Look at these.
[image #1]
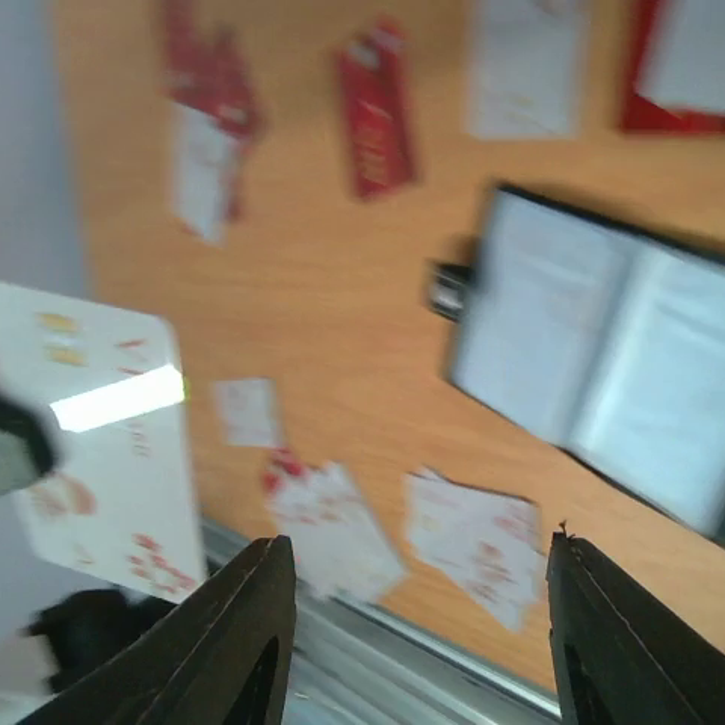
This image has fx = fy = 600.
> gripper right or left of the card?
Left
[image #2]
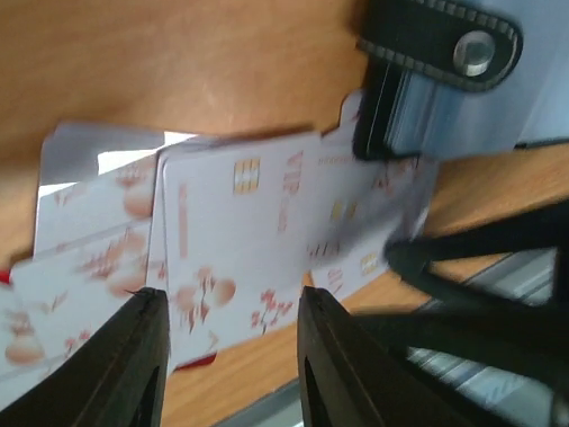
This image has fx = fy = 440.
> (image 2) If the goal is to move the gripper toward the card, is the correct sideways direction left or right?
Left
